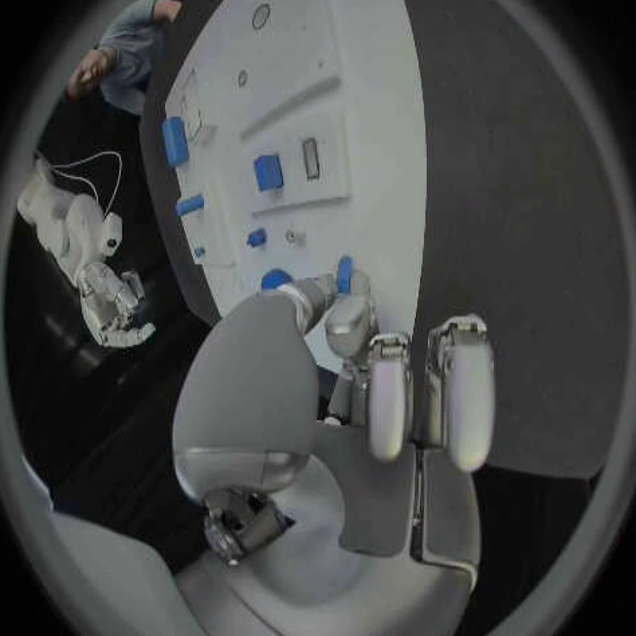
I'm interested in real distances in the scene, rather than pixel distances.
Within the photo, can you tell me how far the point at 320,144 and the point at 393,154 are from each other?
0.052 m

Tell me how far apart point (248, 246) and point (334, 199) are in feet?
0.419

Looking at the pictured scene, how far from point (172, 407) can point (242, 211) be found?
2.967 ft

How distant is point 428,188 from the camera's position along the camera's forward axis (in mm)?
91

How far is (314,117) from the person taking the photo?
0.330 ft

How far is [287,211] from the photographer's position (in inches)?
6.18

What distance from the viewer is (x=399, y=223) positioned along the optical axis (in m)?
0.113

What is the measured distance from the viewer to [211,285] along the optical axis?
33.7 centimetres

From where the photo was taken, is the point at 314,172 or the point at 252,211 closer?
the point at 314,172

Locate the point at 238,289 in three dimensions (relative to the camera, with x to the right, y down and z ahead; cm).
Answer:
(-12.8, -3.7, 27.7)

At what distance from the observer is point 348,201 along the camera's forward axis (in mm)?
125

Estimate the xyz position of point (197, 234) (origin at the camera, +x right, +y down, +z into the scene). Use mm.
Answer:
(-203, -113, 258)

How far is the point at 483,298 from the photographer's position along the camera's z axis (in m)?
0.100

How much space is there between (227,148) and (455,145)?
20.9 cm

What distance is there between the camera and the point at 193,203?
0.191 m

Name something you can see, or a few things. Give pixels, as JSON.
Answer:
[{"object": "board", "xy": [344, 77]}]
